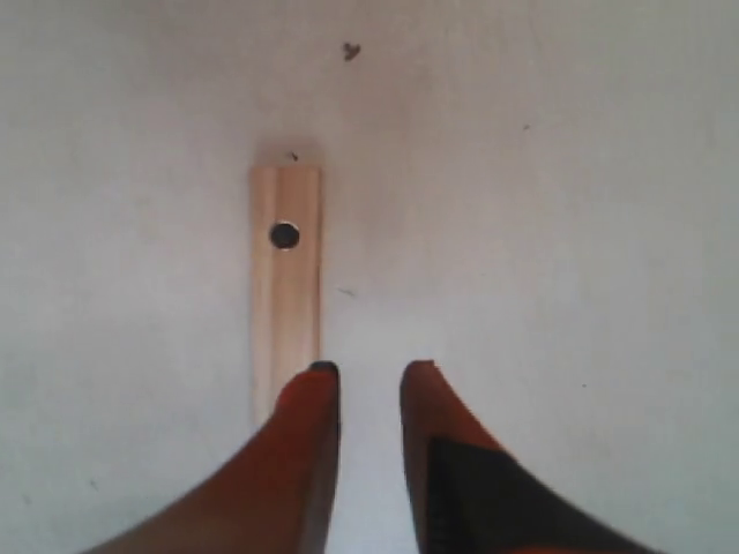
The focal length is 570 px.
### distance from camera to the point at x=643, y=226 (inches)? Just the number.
6.5

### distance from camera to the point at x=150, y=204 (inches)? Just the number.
6.2

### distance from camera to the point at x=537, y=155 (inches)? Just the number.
6.3

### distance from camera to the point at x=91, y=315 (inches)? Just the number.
6.3

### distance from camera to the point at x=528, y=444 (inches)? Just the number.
6.7

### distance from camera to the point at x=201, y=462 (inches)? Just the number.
6.6

